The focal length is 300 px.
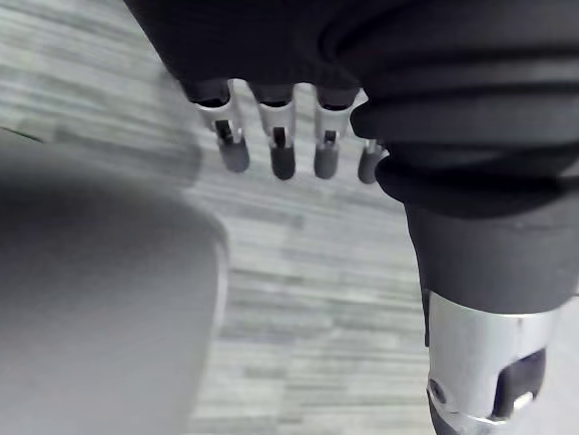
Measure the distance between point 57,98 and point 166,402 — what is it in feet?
1.895

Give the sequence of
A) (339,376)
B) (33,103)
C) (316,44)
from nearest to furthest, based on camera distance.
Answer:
(316,44) → (33,103) → (339,376)

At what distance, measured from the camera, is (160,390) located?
5.21 inches

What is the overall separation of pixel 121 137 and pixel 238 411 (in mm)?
572

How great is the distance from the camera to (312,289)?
65.4cm

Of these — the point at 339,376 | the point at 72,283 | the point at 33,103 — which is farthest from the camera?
the point at 339,376

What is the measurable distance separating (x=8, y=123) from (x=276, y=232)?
0.471 meters

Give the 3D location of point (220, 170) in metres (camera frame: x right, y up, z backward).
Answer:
(-0.131, 0.089, -0.600)

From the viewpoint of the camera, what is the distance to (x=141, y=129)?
1.857ft

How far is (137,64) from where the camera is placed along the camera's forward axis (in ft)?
1.850

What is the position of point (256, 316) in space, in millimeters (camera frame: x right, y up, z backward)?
(-67, -205, -622)

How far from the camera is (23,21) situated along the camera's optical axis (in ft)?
1.695

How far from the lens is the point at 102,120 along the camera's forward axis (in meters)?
0.551

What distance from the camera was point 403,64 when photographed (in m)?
0.046

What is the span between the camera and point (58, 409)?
0.396ft

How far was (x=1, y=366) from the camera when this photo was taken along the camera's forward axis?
0.129 m

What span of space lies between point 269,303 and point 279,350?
10.6 centimetres

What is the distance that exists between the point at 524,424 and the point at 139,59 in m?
1.116

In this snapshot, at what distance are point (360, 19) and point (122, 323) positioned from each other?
12.3cm

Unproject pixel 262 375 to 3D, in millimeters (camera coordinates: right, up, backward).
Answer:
(-56, -333, -626)

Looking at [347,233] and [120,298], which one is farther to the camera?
[347,233]

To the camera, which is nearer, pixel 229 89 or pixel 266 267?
pixel 229 89
